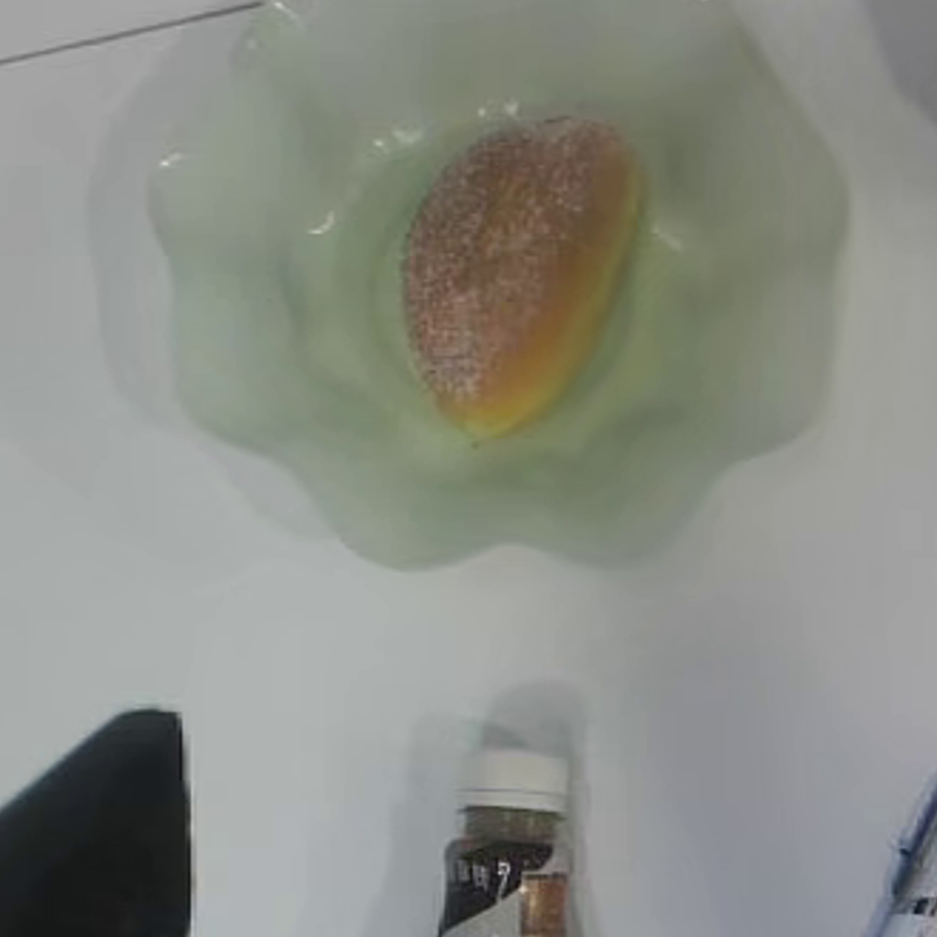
Prompt: Looking at a see-through print of this image from the printed side, is the pen @ (924, 870) to the left or right of the bread @ (525, 226)?
Response: right

Prompt: Placing a thin print of this photo face up on a lightbox and looking down, which side would the pen @ (924, 870) appear on: left or right?
Response: right

